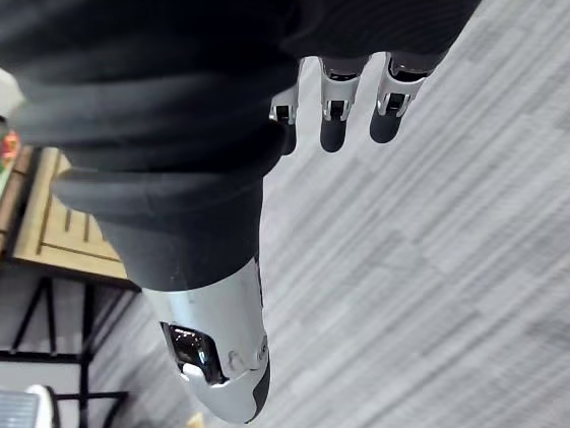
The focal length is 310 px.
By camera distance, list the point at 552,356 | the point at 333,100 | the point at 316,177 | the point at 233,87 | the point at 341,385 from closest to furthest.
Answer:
1. the point at 233,87
2. the point at 333,100
3. the point at 552,356
4. the point at 341,385
5. the point at 316,177

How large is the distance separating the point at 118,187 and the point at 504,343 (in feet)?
2.143

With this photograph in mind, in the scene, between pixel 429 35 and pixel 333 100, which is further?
pixel 333 100

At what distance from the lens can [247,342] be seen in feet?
0.331

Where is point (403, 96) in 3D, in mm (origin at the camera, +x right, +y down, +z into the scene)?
(58, -58, 151)

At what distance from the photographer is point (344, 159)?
91.7 centimetres

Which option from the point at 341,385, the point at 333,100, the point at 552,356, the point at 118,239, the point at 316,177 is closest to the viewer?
the point at 118,239

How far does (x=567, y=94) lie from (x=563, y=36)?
0.466ft

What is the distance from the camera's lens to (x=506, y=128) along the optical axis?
2.088ft

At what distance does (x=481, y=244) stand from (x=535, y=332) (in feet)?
0.558

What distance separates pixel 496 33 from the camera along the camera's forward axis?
2.371ft

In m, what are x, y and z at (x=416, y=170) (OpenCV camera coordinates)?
(0.316, -0.106, 0.746)

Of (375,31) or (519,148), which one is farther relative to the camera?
(519,148)

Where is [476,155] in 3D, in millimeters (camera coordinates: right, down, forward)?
(408, -126, 660)

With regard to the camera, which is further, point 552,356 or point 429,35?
point 552,356

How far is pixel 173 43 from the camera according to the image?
0.144ft

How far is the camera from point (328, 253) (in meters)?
0.838

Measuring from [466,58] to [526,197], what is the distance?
39.3 centimetres

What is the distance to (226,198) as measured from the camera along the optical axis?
0.224 feet

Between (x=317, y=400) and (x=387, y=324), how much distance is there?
25.1 centimetres

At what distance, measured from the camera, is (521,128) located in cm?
61.6

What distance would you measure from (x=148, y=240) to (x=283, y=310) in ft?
2.804

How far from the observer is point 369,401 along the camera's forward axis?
637mm
